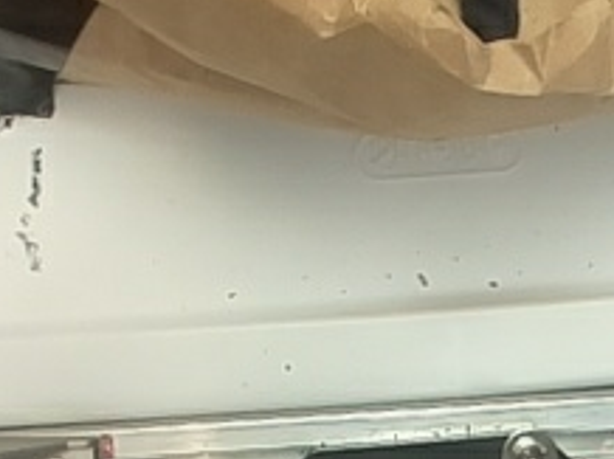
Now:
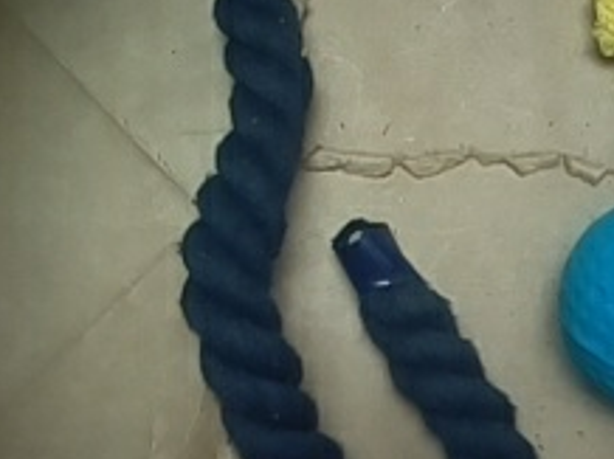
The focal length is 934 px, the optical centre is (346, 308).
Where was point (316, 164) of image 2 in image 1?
out of view
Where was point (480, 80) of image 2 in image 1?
out of view
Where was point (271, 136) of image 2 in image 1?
out of view
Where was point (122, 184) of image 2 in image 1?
out of view
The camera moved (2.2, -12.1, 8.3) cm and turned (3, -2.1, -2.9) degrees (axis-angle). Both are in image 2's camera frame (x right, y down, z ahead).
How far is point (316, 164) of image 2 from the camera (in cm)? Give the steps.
Match in image 1: out of view, so can't triangulate
Estimated depth ≈ 20.6 cm
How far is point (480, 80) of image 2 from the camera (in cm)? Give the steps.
Match in image 1: out of view, so can't triangulate
Estimated depth ≈ 20.5 cm
